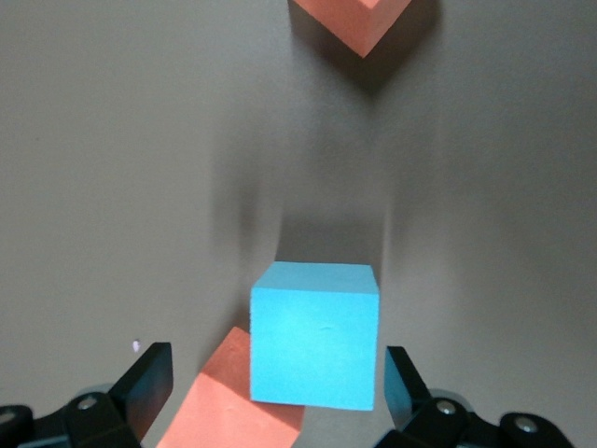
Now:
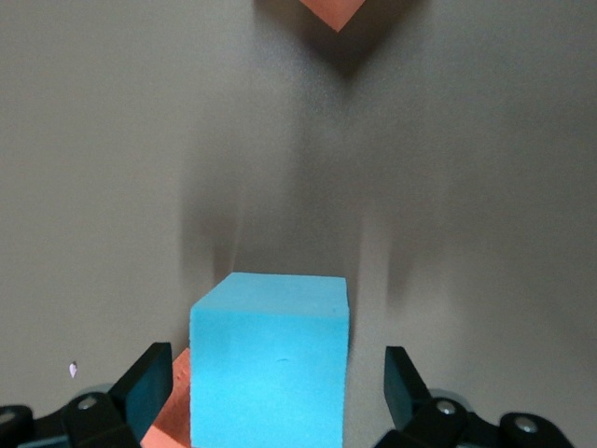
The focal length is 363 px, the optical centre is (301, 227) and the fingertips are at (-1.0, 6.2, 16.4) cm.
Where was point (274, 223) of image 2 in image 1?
[310, 219]
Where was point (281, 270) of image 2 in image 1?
[315, 259]
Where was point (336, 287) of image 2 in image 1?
[364, 272]
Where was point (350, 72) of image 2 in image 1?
[374, 91]
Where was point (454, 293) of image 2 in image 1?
[463, 277]
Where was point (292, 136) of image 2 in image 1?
[324, 146]
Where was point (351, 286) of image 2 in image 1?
[376, 270]
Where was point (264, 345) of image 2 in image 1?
[311, 316]
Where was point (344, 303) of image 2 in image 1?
[373, 284]
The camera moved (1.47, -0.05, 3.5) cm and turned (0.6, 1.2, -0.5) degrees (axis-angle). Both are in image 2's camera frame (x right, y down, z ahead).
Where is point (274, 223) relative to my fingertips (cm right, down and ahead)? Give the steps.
In image 1: (310, 219)
Lens distortion: small
Corrected for the turn = (310, 219) rotated by (-0.6, -1.2, 0.5) degrees = (302, 223)
Disparity in x = 302 - 274 = 28 px
Pixels from centre = 302 - 301 = 1 px
Depth = (focal length * move right - pixels from centre * move ahead) / disparity = (363 * 1.47 - 1 * 3.5) / 28 = (533.61 - 3.5) / 28 = 530.11 / 28 = 18.9 cm
Right of the camera = (x - centre x) * depth / focal length = (274 - 301) * 18.9 / 363 = -1.4 cm
Down from the camera = (y - centre y) * depth / focal length = (223 - 227) * 18.9 / 363 = -0.2 cm
From the fingertips = (right, down, depth) - fingertips = (-1.4, -0.2, 18.9) - (-1.0, 6.2, 16.4) = (-0.4, -6.4, 2.5) cm
Would closing now pinch that exact spot? no
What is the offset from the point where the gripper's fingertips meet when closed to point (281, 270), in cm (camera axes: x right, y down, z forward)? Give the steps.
In image 1: (315, 259)
Lens distortion: small
Corrected for the turn = (315, 259) rotated by (-0.6, -1.2, 0.5) degrees = (307, 263)
Disparity in x = 307 - 281 = 26 px
Pixels from centre = 307 - 301 = 6 px
Depth = (focal length * move right - pixels from centre * move ahead) / disparity = (363 * 1.47 - 6 * 3.5) / 26 = (533.61 - 21) / 26 = 512.61 / 26 = 19.7 cm
Right of the camera = (x - centre x) * depth / focal length = (281 - 301) * 19.7 / 363 = -1.1 cm
Down from the camera = (y - centre y) * depth / focal length = (270 - 227) * 19.7 / 363 = 2.3 cm
From the fingertips = (right, down, depth) - fingertips = (-1.1, 2.3, 19.7) - (-1.0, 6.2, 16.4) = (-0.1, -3.9, 3.3) cm
Would closing now pinch that exact spot? no
